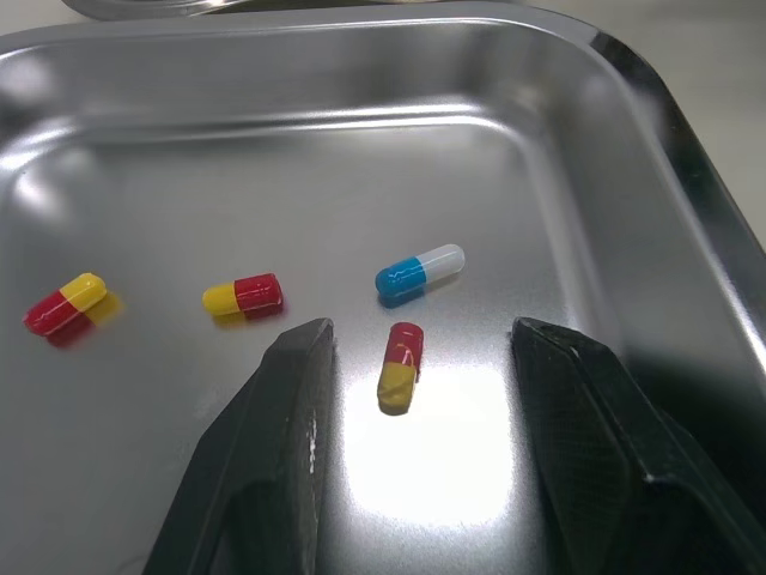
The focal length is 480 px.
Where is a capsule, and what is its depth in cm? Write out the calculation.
Location: (411, 274)
Opposite edges: (376, 287), (463, 254)
Apparent span = √((463 - 376)² + (287 - 254)²) = 93 px
True span ≈ 2.3 cm
Distance = focal length × true span / apparent span = 480 × 2.3 / 93 = 11.9 cm
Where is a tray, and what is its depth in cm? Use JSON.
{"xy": [182, 156], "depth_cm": 14.8}
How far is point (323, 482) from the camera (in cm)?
9.2
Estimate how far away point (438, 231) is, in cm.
12.4
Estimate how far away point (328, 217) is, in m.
0.130
